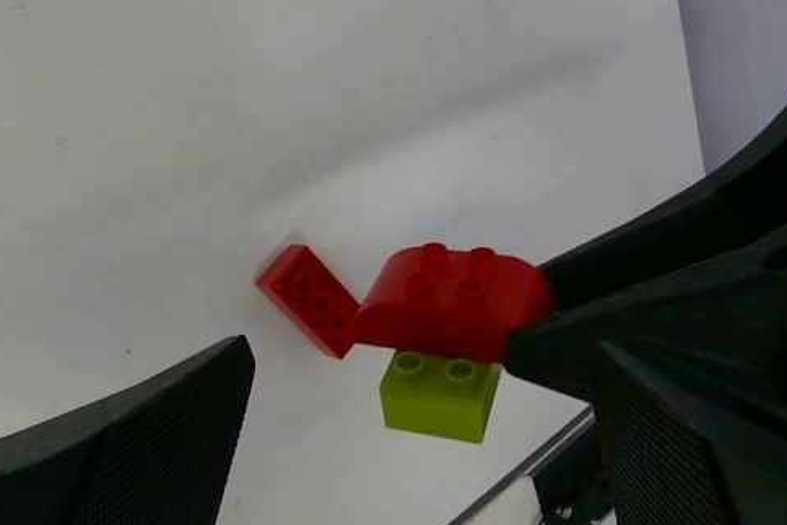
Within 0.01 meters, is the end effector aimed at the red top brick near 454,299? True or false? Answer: False.
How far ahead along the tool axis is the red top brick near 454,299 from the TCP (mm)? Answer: 34 millimeters along the approach axis.
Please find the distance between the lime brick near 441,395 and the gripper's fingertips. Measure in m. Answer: I estimate 0.040 meters.
